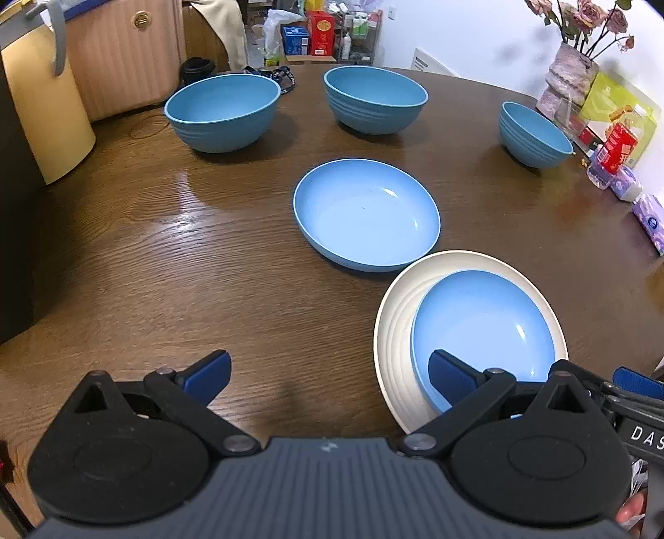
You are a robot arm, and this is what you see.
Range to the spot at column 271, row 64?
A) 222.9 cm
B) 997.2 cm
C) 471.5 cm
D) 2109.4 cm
A)
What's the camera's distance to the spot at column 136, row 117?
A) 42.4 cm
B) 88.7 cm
A)
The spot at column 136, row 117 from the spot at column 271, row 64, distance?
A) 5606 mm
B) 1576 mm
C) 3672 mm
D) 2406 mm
D)
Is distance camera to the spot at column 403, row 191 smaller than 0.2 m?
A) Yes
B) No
B)
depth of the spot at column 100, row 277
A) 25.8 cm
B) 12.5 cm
A)
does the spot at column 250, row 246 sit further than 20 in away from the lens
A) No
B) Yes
A)
